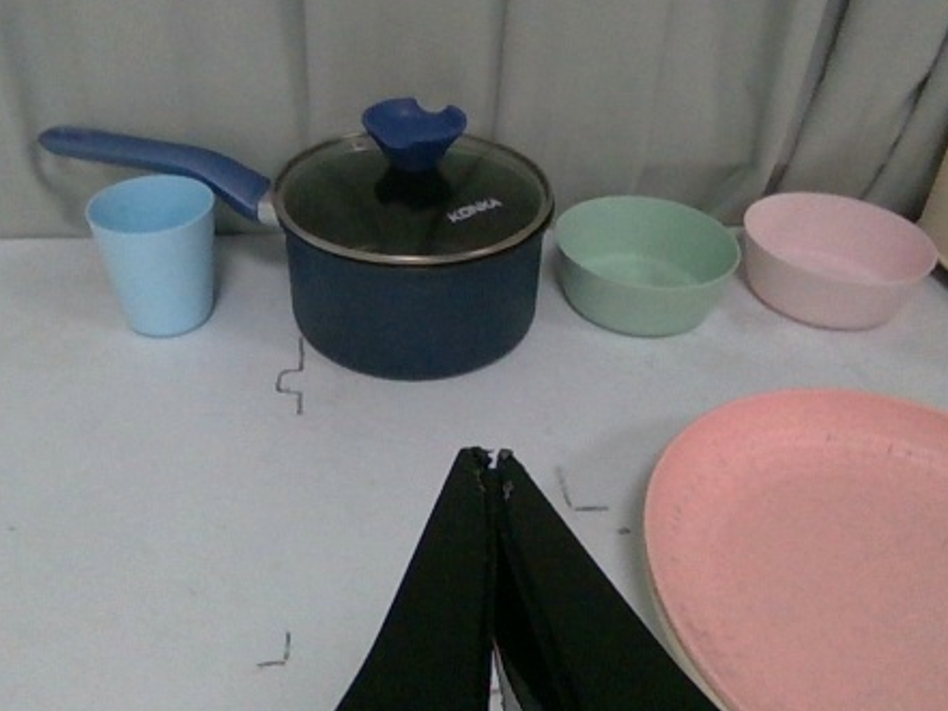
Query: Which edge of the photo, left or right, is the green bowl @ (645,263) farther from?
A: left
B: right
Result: A
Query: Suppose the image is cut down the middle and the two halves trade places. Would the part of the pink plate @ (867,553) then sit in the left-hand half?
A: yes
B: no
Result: A
